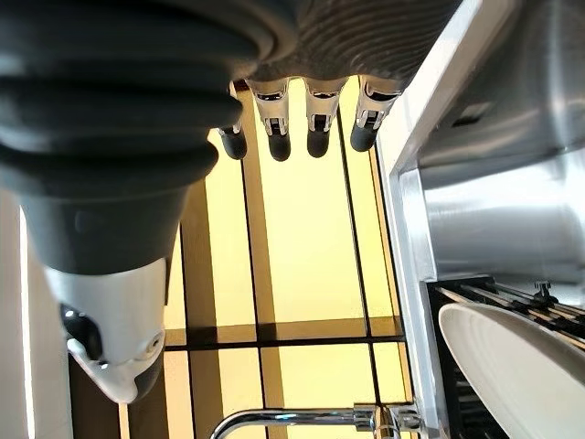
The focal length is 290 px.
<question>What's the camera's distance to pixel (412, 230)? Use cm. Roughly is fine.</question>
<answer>about 48 cm</answer>
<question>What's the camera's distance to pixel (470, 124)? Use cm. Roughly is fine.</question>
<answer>about 29 cm</answer>
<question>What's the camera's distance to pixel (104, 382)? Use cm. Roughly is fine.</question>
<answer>about 8 cm</answer>
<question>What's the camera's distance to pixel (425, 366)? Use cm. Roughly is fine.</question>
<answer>about 46 cm</answer>
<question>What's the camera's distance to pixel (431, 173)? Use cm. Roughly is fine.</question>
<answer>about 47 cm</answer>
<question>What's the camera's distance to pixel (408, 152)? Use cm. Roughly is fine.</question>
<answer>about 38 cm</answer>
